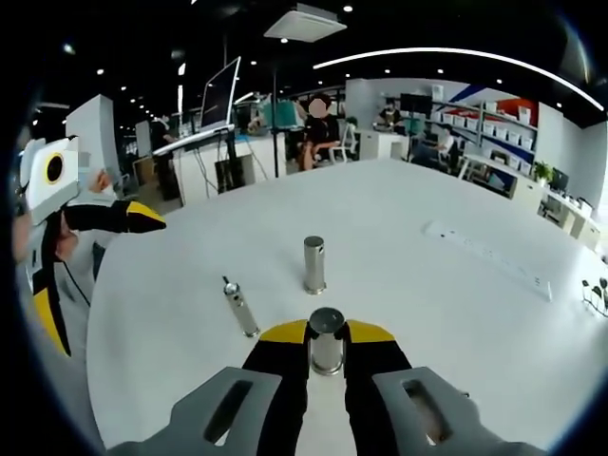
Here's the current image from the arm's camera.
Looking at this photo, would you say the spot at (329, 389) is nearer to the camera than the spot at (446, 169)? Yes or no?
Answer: yes
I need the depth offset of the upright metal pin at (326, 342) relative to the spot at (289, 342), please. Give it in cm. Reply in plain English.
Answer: The depth offset of the upright metal pin at (326, 342) relative to the spot at (289, 342) is 2.1 cm.
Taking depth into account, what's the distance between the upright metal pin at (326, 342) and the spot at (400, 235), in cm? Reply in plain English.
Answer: Measured point to point, the upright metal pin at (326, 342) and the spot at (400, 235) are 25.5 cm apart.
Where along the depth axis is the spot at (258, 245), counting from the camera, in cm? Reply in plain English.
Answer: Looking through the camera, the spot at (258, 245) is about 29.1 cm away.
